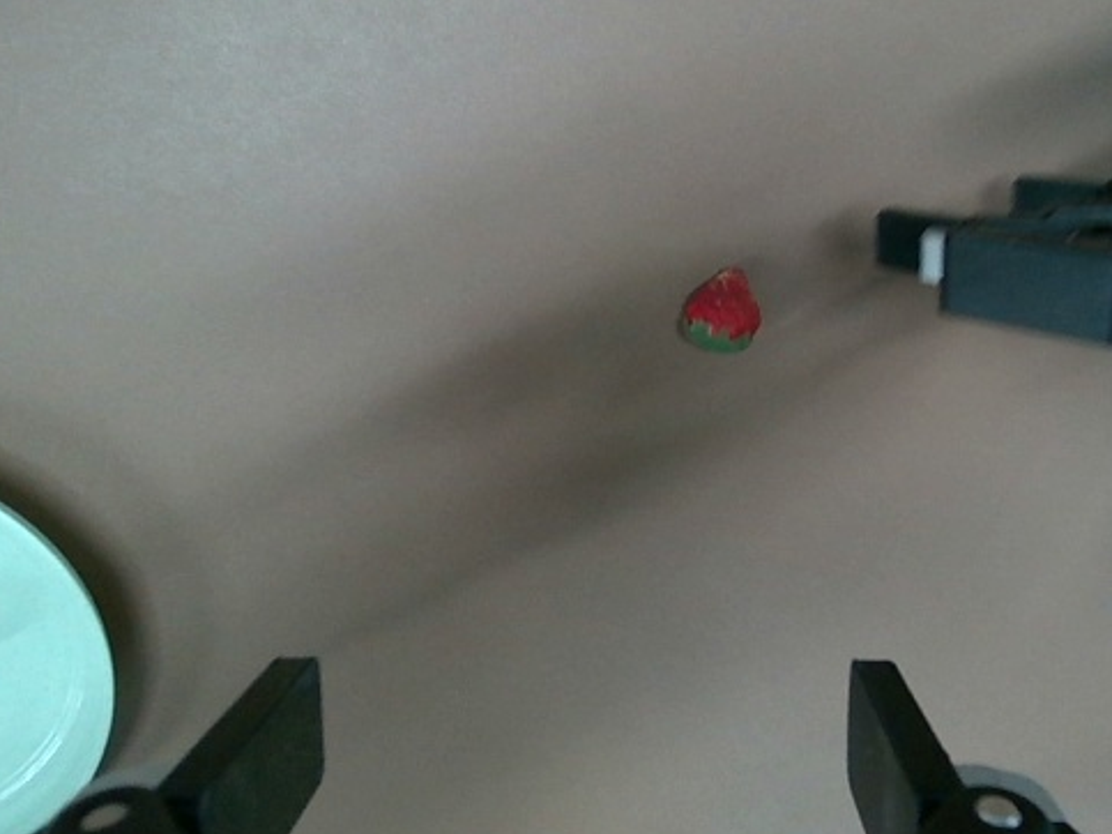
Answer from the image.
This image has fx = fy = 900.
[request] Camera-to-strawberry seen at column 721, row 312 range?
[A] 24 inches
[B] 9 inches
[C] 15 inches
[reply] C
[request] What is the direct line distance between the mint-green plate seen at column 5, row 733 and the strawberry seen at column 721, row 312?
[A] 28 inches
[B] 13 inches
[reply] B
